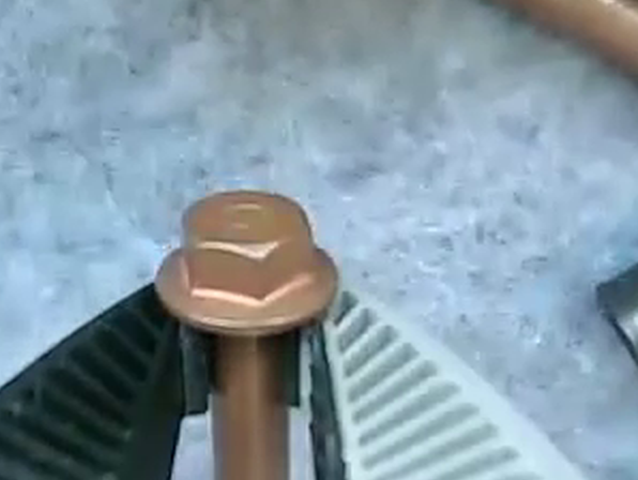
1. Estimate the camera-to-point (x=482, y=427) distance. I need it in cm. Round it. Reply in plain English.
The camera is 10 cm from point (x=482, y=427).
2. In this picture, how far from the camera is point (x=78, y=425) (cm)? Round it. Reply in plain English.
Point (x=78, y=425) sits about 9 cm away.
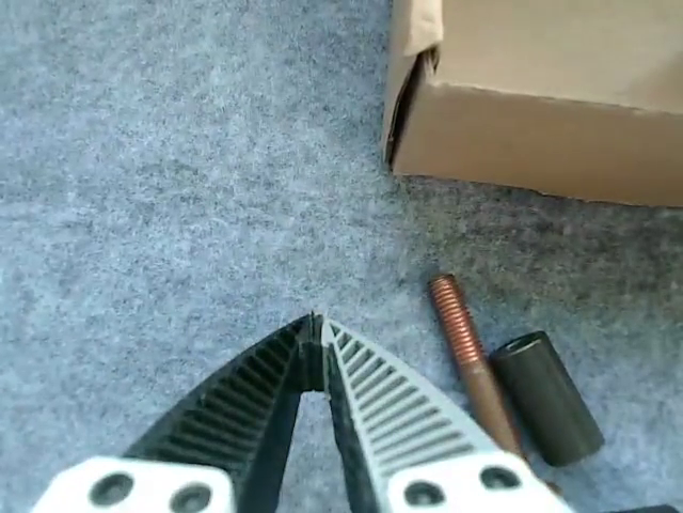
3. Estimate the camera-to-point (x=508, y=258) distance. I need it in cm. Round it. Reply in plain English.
The camera is 14 cm from point (x=508, y=258).
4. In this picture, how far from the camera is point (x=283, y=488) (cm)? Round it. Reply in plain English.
Point (x=283, y=488) sits about 13 cm away.
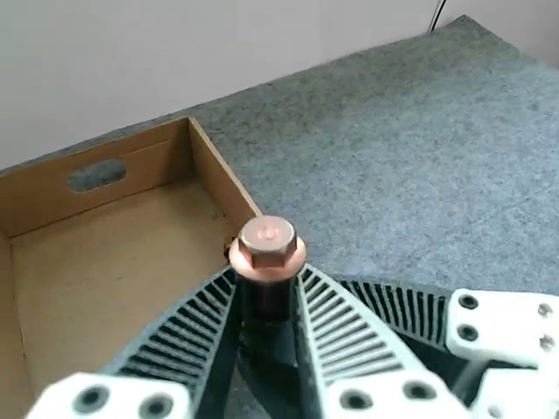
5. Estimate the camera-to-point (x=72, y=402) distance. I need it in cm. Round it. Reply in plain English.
The camera is 7 cm from point (x=72, y=402).
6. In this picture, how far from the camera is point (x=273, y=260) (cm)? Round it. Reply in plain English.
Point (x=273, y=260) sits about 11 cm away.
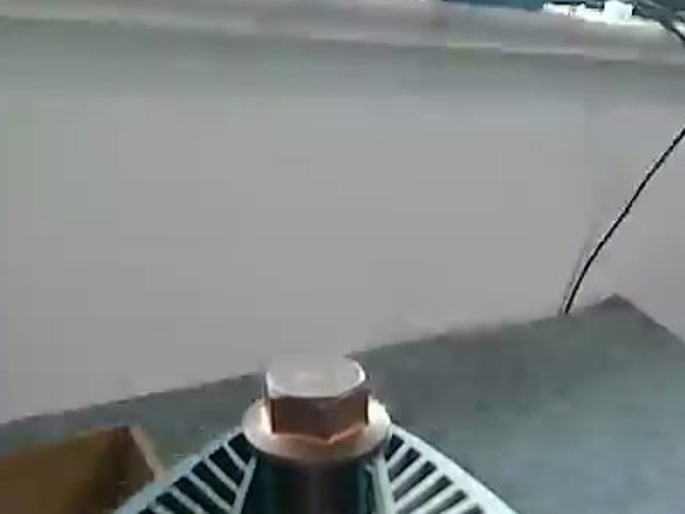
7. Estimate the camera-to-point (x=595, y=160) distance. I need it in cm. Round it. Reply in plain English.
The camera is 64 cm from point (x=595, y=160).
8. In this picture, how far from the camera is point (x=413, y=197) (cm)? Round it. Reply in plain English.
Point (x=413, y=197) sits about 55 cm away.
